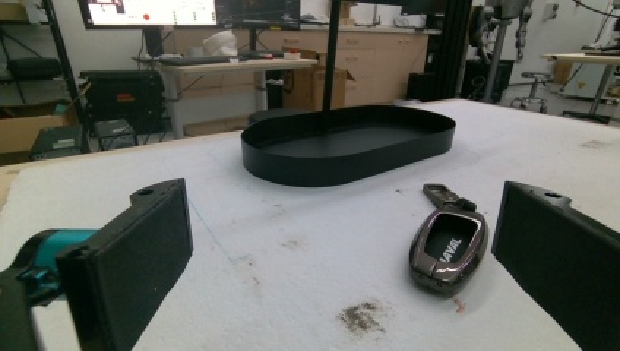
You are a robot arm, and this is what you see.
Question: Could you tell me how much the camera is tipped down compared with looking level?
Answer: 24 deg.

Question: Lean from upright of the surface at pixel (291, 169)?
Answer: 2 deg.

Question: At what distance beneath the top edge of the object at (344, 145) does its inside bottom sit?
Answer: 2.9 centimeters.

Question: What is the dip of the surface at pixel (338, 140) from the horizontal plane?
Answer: 1 deg.

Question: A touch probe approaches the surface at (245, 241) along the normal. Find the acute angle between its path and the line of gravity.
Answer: 0 deg.

